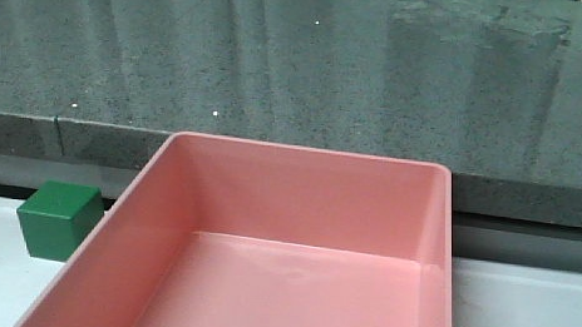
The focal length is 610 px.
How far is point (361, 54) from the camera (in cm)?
74.4
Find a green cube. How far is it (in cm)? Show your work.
Location: (62, 213)
Edge pixels: (28, 250), (82, 185)
Size in pixels = √((82 − 28)² + (250 − 185)²) = 85 px
Actual size ≈ 6.9 cm
Distance = focal length × actual size / size in pixels = 610 × 6.9 / 85 = 49.5 cm
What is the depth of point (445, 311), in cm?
36.9
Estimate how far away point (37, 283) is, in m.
0.504
